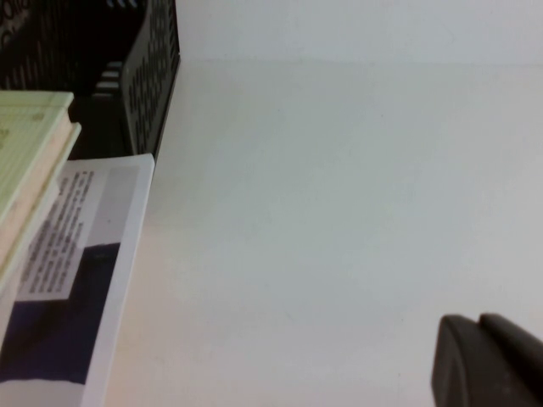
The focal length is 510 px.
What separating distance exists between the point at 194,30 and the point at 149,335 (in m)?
0.38

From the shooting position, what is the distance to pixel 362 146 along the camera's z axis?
1.527 feet

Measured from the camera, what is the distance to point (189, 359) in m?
0.29

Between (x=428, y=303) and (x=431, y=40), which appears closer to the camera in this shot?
(x=428, y=303)

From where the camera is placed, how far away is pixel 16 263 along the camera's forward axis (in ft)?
0.72

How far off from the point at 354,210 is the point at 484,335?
297 millimetres

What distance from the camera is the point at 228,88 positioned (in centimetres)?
53.7

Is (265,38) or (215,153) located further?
(265,38)

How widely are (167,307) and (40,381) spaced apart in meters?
0.10

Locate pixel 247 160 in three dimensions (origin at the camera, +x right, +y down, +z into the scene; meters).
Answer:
(-0.019, -0.047, 0.442)

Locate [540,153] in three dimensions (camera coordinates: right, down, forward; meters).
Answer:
(0.243, -0.055, 0.466)

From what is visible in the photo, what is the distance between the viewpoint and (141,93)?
1.240 ft

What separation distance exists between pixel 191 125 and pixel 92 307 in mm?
260

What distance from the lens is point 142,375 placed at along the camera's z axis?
286mm

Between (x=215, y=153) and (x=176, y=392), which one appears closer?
(x=176, y=392)

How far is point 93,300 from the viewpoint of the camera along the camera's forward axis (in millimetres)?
260

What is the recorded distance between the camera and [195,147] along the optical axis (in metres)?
0.45

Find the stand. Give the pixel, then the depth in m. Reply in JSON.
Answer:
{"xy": [148, 76], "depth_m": 0.406}
